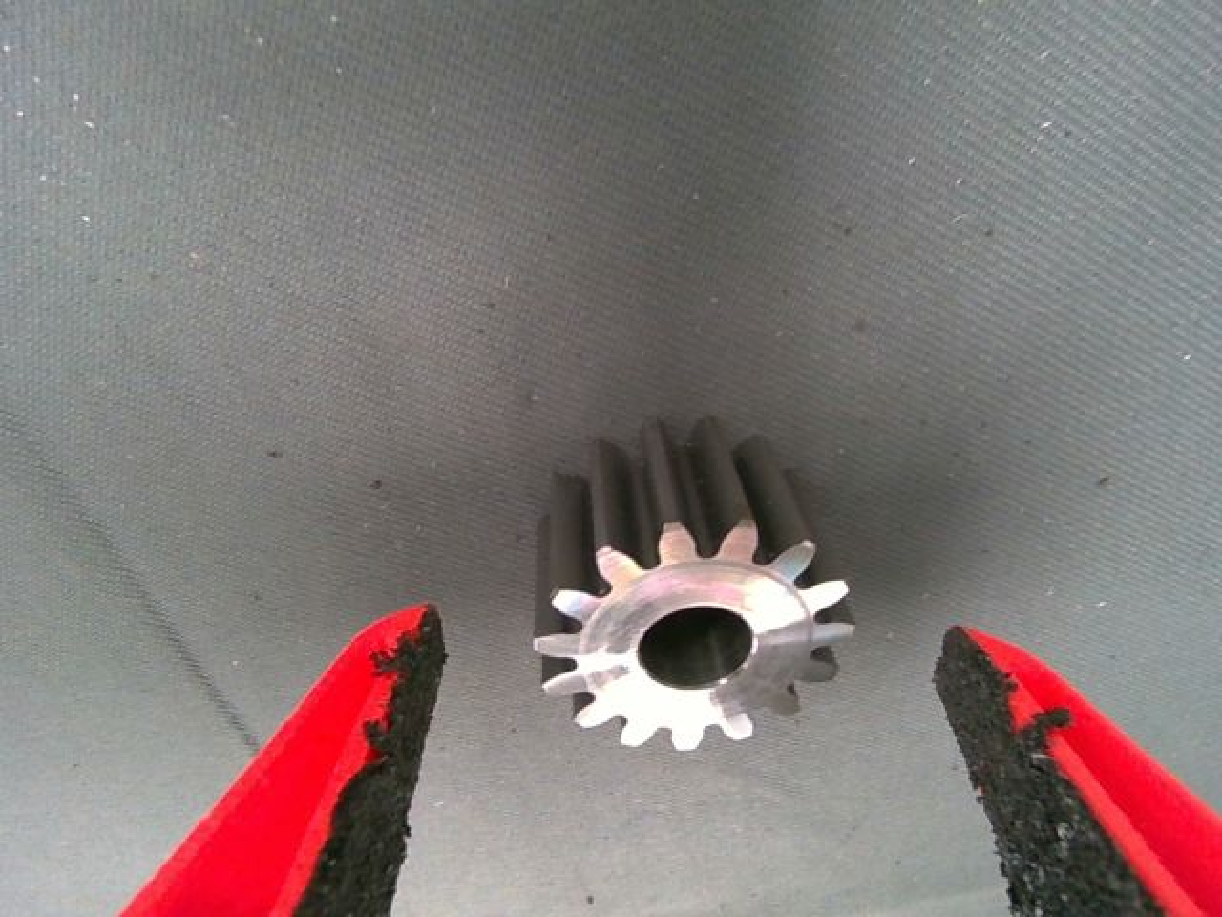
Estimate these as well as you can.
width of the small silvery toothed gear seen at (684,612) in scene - 3.5 centimeters
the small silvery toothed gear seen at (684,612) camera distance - 9.5 centimeters
